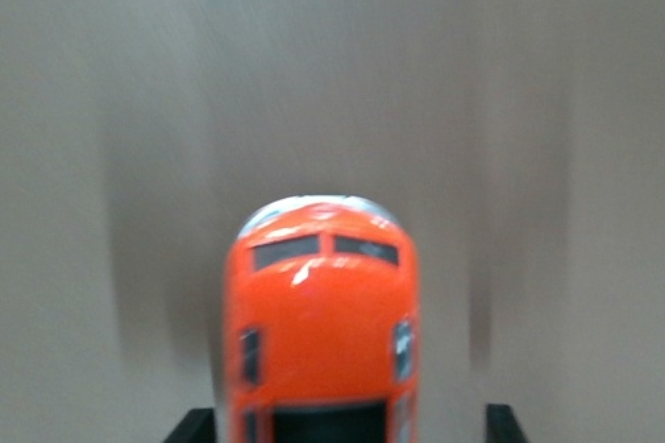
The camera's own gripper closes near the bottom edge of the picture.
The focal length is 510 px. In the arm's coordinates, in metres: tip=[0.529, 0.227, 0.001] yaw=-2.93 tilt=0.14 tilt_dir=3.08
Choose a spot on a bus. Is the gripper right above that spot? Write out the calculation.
Bus: at (321, 354)
Going straight down, the gripper lands at: (352, 421)
Gap right in the image ≈ -0.010 m
Gap up in the image ≈ 0.036 m
Image right, in the arm's axes = (cos(yaw), sin(yaw)) = (cos(-2.93), sin(-2.93)) = (-0.978, -0.210)
Image up, in the arm's axes = (-sin(yaw), cos(yaw)) = (0.210, -0.978)
Move = gap right × image right + gap up × image up = -0.010 × (-0.978, -0.210) + 0.036 × (0.210, -0.978) = (0.017, -0.033) m
New position = tip + move = (0.529, 0.227) + (0.017, -0.033) = (0.546, 0.194) m
Length of the move = √(0.017² + (-0.033)²) = 0.037 m
Lined up (within 0.02 m)? 0.037 ≥ 0.02, so no
